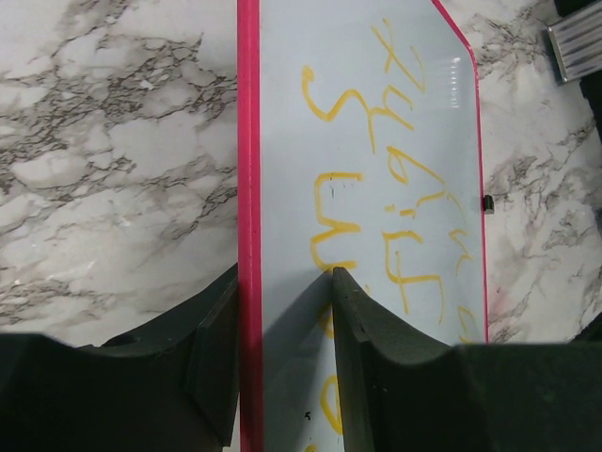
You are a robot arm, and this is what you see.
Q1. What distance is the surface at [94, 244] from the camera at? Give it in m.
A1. About 0.240 m

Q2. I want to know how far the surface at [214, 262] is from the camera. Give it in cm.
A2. About 26.9 cm

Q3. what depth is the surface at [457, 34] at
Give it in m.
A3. About 0.293 m

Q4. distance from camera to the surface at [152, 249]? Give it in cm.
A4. About 25.3 cm

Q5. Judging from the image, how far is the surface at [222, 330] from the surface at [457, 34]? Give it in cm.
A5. About 30.5 cm

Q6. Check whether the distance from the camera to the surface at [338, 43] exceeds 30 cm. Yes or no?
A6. No

